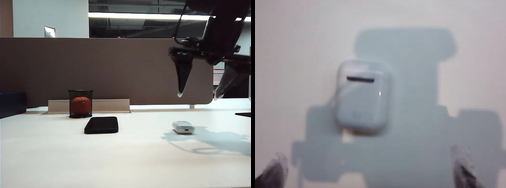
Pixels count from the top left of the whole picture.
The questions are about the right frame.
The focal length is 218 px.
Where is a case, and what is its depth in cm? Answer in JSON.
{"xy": [362, 96], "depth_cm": 17.2}
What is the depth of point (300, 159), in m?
0.19
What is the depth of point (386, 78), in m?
0.18
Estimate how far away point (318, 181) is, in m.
0.19
